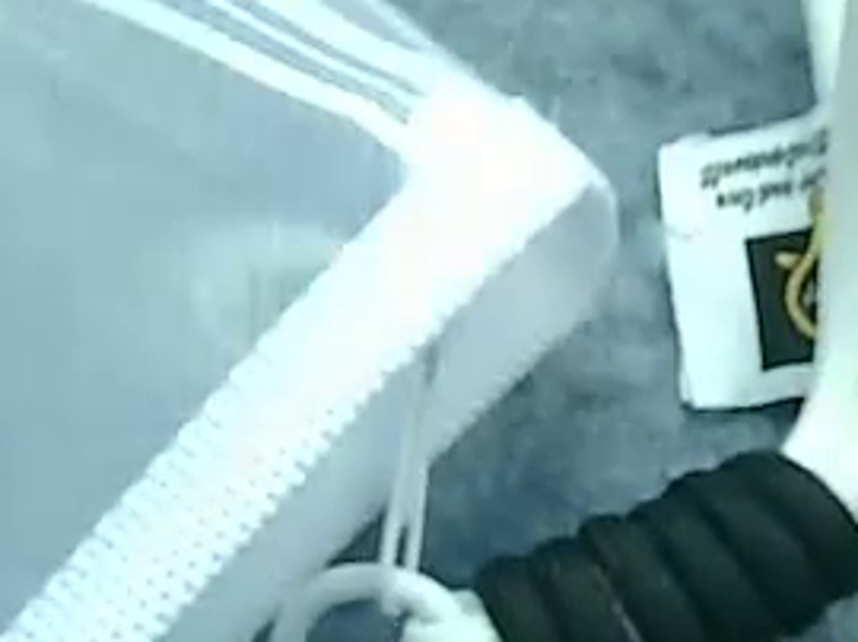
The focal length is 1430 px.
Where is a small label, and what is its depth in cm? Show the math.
Position in the image: (742, 195)
Endpoints: (739, 134), (768, 402)
Size in the image = sqrt((768 - 739)**2 + (402 - 134)**2) = 270 px
True size ~ 2.9 cm
Distance from the camera = focal length * true size / size in the image = 1430 * 2.9 / 270 = 15.4 cm
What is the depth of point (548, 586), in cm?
12.8
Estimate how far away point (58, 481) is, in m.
0.134
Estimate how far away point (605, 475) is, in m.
0.142
